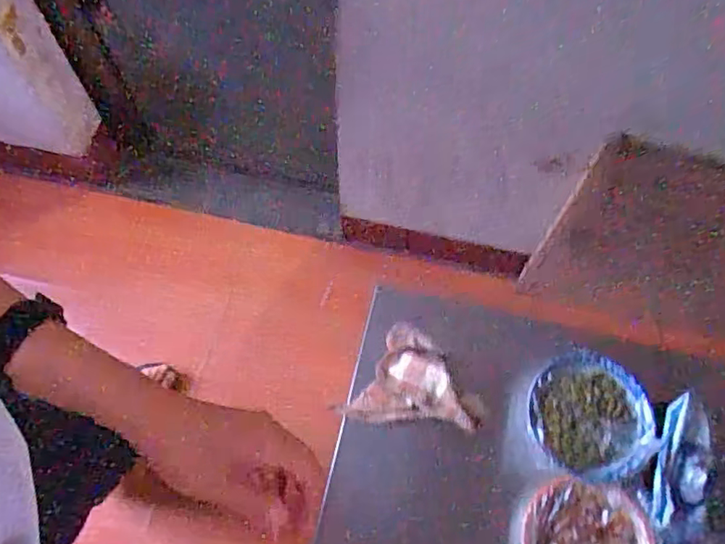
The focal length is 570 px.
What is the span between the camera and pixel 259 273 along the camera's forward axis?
983mm

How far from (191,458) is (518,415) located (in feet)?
1.97

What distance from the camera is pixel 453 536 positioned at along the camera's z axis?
85.9 cm

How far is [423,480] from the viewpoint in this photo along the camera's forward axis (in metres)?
0.89

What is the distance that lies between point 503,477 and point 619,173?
0.49 m

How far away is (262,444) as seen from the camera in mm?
449

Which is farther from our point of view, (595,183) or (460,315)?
(460,315)

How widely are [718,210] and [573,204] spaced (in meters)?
0.22

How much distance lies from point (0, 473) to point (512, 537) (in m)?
0.69

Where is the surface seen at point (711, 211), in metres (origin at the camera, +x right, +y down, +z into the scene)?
(0.527, -0.091, 0.830)

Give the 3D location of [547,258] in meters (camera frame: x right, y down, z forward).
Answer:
(0.299, -0.022, 0.905)

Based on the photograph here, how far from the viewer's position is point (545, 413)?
90.3 centimetres

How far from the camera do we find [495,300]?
94.1cm

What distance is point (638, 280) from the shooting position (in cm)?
89.7

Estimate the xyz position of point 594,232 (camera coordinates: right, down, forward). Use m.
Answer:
(0.361, -0.062, 0.867)

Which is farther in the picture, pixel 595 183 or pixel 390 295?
pixel 390 295

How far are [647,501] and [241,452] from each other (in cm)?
70.8

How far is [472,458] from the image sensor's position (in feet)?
2.91

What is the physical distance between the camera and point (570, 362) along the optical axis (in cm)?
92.4

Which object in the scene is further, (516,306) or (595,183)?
(516,306)

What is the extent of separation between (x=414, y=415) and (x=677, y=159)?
55.6 centimetres
